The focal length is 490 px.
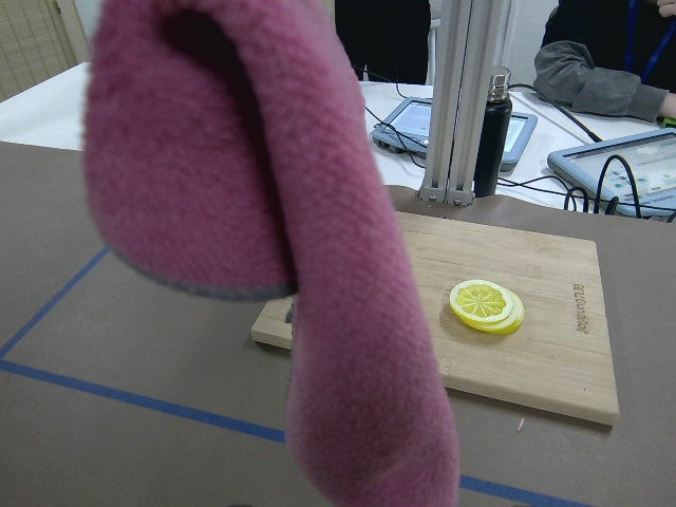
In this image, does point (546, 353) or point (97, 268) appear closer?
point (546, 353)

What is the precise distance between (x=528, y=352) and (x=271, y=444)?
241 mm

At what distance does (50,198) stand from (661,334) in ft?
2.563

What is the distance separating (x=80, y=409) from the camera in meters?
0.429

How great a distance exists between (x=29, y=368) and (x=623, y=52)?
136.8cm

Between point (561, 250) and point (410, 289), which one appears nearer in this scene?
point (410, 289)

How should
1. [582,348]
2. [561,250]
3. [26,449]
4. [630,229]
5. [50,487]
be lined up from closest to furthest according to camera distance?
[50,487] → [26,449] → [582,348] → [561,250] → [630,229]

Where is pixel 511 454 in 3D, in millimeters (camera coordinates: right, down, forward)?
(136, 160, 386)

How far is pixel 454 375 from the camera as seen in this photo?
427mm

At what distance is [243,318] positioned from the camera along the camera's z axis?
508 mm

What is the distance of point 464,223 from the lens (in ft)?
1.968

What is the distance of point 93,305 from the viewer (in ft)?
1.735

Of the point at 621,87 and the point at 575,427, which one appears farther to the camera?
the point at 621,87

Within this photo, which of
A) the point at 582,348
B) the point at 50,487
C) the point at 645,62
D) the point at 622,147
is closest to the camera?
the point at 50,487

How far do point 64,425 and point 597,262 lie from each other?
0.550m

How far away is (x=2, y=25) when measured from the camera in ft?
5.868

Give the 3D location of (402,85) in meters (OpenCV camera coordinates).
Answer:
(0.169, -0.443, 1.296)

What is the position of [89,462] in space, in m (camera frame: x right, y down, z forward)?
(-0.201, 0.169, 0.391)

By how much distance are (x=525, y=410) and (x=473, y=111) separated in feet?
1.104

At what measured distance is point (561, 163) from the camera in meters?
0.890

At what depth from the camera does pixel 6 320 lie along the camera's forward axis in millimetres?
515

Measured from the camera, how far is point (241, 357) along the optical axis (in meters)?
0.469

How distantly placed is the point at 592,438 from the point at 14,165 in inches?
34.38
